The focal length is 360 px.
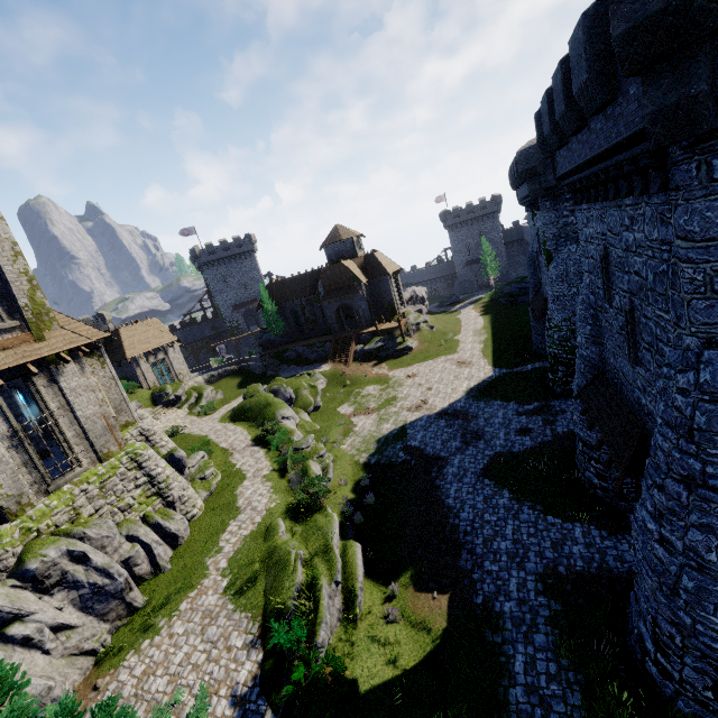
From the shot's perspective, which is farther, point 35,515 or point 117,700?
point 35,515

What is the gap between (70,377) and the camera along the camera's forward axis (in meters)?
16.8

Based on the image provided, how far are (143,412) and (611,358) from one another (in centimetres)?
3229

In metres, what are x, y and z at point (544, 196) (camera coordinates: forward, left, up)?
(23.92, -12.37, 10.80)

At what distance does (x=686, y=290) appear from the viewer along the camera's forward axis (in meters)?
7.43

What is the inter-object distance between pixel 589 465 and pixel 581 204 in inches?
460

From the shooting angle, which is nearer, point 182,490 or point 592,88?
point 592,88

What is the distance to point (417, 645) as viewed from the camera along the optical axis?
42.3 ft

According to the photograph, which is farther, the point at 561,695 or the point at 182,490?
the point at 182,490

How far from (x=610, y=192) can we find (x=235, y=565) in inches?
773

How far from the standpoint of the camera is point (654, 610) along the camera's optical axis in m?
9.76

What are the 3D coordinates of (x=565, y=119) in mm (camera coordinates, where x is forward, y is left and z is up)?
(10492, -6049, 7000)

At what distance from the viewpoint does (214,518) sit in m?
19.5

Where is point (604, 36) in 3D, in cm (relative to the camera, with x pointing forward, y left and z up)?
(754, -515, 677)

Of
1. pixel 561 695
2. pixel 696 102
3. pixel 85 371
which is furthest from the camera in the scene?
pixel 85 371

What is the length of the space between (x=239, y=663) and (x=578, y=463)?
17.1 meters

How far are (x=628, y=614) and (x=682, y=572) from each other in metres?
4.95

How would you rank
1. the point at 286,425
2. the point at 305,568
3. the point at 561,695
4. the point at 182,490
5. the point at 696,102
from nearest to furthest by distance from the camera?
the point at 696,102 < the point at 561,695 < the point at 305,568 < the point at 182,490 < the point at 286,425

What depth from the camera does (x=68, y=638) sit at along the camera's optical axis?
13117 mm

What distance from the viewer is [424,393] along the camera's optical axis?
3266cm

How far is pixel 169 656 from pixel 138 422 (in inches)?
547

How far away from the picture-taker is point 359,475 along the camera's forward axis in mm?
23547

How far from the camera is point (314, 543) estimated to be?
15531 mm
